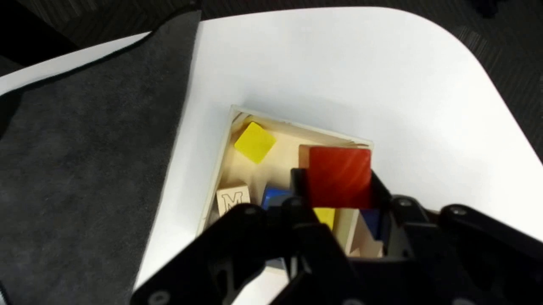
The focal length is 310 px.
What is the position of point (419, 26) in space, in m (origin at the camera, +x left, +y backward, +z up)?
(-0.166, -0.354, 0.145)

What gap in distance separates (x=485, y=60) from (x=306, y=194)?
4.644 feet

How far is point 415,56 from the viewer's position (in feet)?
1.157

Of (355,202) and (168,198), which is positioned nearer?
(355,202)

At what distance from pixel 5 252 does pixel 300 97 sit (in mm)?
323

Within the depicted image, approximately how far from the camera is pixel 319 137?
30.5 centimetres

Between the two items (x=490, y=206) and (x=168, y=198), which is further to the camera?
(x=490, y=206)

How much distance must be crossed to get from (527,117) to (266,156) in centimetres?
137.4

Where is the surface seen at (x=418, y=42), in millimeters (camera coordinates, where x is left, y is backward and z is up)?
(-164, -354, 126)

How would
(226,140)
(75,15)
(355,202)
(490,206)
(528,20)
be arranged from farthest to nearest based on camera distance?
(528,20) > (75,15) > (490,206) > (226,140) > (355,202)

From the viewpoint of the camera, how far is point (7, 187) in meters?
0.296

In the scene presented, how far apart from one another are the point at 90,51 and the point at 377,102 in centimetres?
30.8

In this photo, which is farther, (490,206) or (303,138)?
(490,206)

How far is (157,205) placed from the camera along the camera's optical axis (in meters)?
0.309

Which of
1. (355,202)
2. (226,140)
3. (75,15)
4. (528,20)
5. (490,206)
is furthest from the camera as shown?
(528,20)

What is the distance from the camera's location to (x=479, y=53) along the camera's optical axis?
1.228m

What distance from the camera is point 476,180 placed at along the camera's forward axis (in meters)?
0.355

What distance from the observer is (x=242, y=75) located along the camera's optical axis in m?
0.332

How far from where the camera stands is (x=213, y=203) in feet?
0.953

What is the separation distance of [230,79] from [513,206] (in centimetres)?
35.1

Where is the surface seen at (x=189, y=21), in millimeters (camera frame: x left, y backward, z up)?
(83, -308, 131)

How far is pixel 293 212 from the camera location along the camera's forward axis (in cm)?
12.0

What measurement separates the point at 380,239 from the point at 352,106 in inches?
9.01
